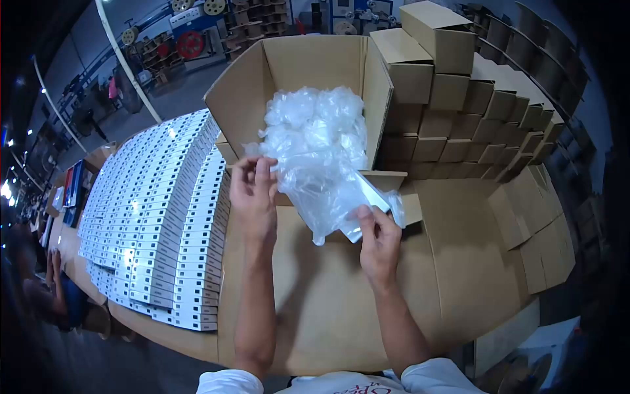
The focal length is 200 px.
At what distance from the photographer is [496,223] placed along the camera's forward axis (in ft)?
1.71

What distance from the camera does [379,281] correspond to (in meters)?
0.26

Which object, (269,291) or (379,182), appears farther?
(379,182)

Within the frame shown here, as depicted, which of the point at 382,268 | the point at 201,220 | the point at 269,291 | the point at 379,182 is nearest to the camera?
the point at 382,268

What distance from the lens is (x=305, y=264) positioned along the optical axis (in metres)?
0.50

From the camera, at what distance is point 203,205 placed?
0.51 meters

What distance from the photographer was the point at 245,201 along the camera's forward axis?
266 mm

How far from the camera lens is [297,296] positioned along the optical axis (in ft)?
1.52

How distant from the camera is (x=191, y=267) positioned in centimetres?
42.4

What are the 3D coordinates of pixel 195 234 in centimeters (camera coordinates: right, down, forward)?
(-30.4, 9.9, 47.0)

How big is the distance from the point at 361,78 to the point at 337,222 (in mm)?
455

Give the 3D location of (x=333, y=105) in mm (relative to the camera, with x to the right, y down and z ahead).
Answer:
(61, -237, 482)

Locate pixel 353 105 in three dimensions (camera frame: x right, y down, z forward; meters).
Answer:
(0.121, -0.261, 0.523)

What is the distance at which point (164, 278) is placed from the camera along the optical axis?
367 mm

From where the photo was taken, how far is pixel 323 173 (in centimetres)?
26.3

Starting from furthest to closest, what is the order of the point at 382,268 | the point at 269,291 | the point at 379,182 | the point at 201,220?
the point at 201,220 → the point at 379,182 → the point at 269,291 → the point at 382,268

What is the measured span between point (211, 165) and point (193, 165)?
0.06 meters

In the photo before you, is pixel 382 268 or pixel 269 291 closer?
pixel 382 268

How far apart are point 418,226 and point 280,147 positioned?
1.428ft

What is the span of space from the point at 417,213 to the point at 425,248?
0.479 feet

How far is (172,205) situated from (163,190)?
54 millimetres

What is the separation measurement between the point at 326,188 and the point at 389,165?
0.33m
